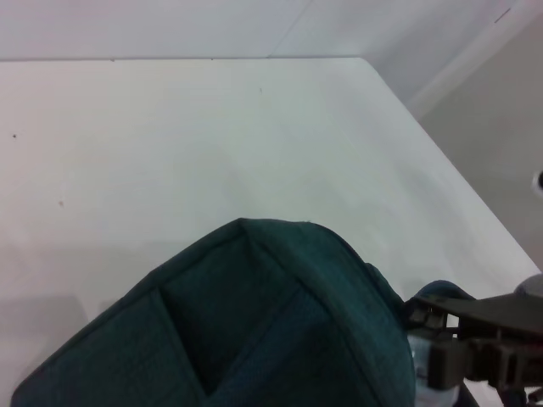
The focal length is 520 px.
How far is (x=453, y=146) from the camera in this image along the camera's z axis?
1.528 m

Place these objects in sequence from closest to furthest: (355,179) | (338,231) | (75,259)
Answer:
1. (75,259)
2. (338,231)
3. (355,179)

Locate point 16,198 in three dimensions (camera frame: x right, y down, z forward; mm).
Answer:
(-161, -5, 338)

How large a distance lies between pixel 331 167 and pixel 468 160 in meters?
1.057

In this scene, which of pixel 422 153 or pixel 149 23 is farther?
pixel 422 153

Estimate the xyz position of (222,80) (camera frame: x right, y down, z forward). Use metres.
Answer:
(-0.047, -0.136, 0.561)

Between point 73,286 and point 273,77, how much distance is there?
391mm

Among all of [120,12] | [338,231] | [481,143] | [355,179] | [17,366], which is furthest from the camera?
[481,143]

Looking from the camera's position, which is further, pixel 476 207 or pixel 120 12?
pixel 476 207

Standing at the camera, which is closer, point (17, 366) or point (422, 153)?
point (17, 366)

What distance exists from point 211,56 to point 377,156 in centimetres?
25.6

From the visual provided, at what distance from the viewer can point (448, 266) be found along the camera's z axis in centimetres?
62.8

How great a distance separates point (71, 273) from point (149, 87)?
21.4cm

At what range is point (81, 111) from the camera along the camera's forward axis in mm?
414

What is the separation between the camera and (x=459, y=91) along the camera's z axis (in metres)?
1.471

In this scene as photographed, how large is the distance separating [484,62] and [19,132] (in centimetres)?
132.1

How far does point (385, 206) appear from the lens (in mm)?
622

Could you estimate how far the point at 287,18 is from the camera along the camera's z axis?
583mm

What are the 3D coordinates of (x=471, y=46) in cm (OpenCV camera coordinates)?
(46.1, -35.9, 117.2)

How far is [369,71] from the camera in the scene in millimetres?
826

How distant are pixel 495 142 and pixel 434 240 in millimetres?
956

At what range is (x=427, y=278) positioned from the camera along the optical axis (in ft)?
1.914

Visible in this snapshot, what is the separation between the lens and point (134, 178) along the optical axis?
0.408m
